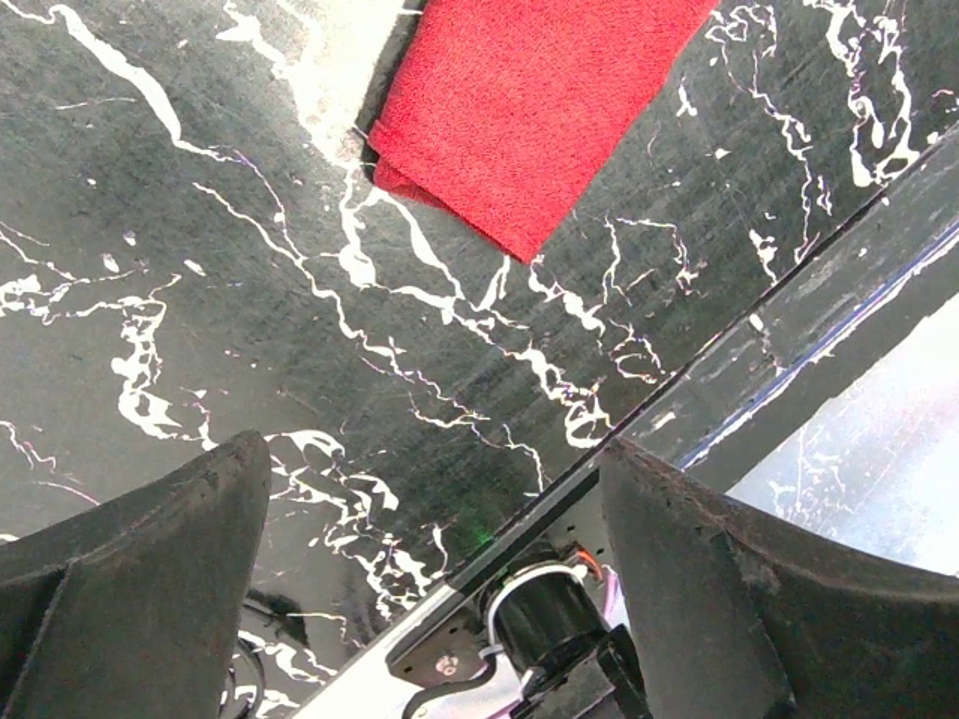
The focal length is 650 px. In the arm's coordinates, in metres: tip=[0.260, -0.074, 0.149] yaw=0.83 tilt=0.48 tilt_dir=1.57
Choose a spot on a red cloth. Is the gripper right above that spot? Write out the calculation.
Red cloth: at (531, 75)
Where the gripper would land: (312, 242)
Error right in the picture ≈ 0.077 m
Error up in the picture ≈ 0.061 m
Picture right, in the arm's axes = (cos(yaw), sin(yaw)) = (cos(0.83), sin(0.83)) = (0.675, 0.738)
Picture up, in the arm's axes = (-sin(yaw), cos(yaw)) = (-0.738, 0.675)
Move = error right * picture right + error up * picture up = 0.077 * (0.675, 0.738) + 0.061 * (-0.738, 0.675) = (0.007, 0.098) m
New position = tip + move = (0.260, -0.074) + (0.007, 0.098) = (0.267, 0.024) m
Length of the move = sqrt(0.007^2 + 0.098^2) = 0.098 m
Lined up (within 0.02 m)? 0.098 >= 0.02, so no
